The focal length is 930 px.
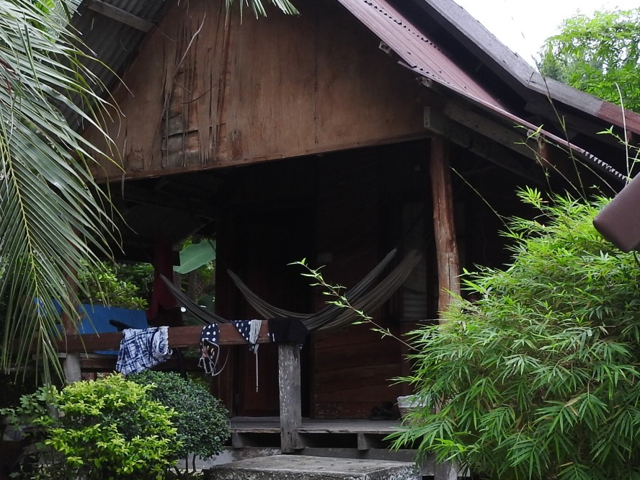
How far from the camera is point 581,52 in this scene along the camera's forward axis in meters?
14.4

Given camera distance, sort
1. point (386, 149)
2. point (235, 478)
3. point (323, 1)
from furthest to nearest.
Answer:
point (386, 149), point (323, 1), point (235, 478)

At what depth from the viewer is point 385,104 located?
22.1 ft

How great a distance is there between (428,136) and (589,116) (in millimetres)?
1148

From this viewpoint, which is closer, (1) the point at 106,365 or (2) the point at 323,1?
(2) the point at 323,1

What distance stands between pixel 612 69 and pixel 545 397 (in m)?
11.2

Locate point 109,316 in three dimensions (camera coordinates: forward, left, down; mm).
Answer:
(11295, 2592, 948)

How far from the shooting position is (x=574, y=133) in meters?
6.95

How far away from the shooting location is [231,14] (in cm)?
771

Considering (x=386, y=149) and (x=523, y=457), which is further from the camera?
(x=386, y=149)

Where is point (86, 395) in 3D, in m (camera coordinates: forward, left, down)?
(5.35, 1.37, 0.91)

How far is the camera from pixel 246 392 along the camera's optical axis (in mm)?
9768

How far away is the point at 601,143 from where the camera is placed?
7.22 m

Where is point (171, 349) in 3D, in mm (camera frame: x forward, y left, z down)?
(7639, 1232, 911)

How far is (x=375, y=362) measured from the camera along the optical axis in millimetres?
8775

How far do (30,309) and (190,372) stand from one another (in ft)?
16.8

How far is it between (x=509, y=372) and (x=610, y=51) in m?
11.5

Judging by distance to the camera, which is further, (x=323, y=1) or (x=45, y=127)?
(x=323, y=1)

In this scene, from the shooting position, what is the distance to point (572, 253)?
12.6 ft

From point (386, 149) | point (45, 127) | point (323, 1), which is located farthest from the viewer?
point (386, 149)

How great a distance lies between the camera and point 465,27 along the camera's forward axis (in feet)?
25.0

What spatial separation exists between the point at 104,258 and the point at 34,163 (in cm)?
533

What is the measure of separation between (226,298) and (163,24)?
125 inches
